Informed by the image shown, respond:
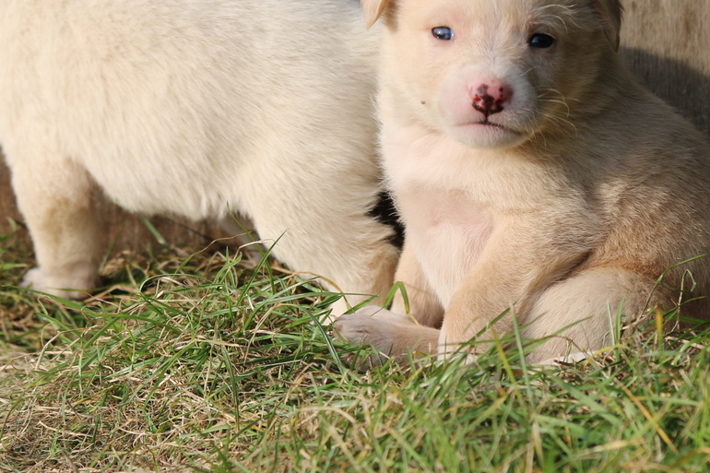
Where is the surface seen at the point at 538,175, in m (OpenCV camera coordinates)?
(0.43, -0.14, 2.67)

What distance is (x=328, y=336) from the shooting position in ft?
9.23

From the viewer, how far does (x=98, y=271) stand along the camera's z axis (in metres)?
3.96

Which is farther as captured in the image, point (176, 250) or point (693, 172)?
point (176, 250)

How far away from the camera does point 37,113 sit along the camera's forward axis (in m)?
3.66

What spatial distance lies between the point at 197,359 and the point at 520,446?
105 centimetres

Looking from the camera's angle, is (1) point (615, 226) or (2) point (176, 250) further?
(2) point (176, 250)

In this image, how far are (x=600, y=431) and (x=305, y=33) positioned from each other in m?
1.72

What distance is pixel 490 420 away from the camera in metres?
2.26

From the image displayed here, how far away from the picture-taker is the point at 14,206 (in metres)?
4.48

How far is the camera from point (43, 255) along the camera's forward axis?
3.87 metres

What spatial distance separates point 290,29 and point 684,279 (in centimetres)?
144

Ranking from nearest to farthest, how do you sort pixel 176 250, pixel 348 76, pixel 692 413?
pixel 692 413, pixel 348 76, pixel 176 250

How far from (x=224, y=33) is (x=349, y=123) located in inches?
18.2

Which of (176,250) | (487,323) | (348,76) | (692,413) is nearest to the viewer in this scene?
(692,413)

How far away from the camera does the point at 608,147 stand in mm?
2699

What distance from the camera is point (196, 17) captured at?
343 cm

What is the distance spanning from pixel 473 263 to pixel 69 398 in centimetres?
106

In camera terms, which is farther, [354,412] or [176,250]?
[176,250]

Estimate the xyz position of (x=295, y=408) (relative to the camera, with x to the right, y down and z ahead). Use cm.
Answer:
(-12, 37, 252)

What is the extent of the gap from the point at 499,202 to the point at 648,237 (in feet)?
1.19

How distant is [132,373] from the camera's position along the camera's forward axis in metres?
2.94

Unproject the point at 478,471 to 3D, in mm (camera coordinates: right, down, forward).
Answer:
(219, 415, 2028)
